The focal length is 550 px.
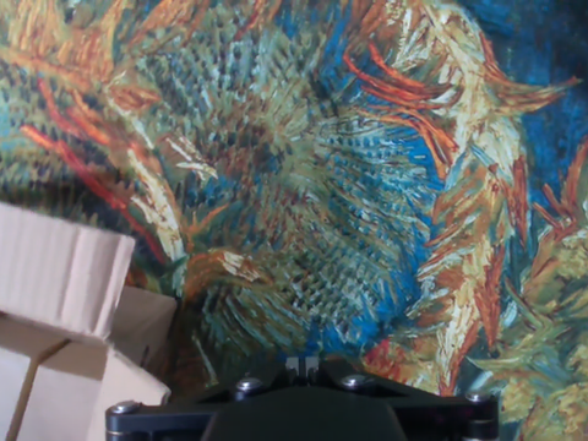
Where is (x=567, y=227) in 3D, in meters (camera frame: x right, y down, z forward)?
(0.209, 0.005, 0.418)

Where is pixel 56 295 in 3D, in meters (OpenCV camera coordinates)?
(-0.115, 0.036, 0.274)

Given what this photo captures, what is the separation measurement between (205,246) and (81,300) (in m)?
0.152

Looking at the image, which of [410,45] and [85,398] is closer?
[85,398]

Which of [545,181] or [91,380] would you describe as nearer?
[91,380]

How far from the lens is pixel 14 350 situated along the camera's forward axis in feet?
1.180

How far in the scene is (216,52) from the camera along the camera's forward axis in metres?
0.422

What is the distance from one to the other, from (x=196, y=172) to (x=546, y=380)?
1.012 feet

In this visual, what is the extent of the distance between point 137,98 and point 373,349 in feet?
0.847

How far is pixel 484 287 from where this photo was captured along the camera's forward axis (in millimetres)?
417

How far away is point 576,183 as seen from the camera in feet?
1.374

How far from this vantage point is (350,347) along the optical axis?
415 millimetres

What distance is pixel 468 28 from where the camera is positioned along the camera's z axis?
42.0cm

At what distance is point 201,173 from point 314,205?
0.089 metres

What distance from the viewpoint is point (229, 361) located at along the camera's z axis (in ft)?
1.370

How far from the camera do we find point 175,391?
1.369 feet

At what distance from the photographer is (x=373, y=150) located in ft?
1.382

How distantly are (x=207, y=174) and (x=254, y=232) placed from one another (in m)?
0.056

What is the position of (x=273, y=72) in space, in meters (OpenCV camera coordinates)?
(-0.015, -0.112, 0.420)

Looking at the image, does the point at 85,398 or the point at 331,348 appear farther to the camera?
the point at 331,348

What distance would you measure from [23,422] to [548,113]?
42.3cm
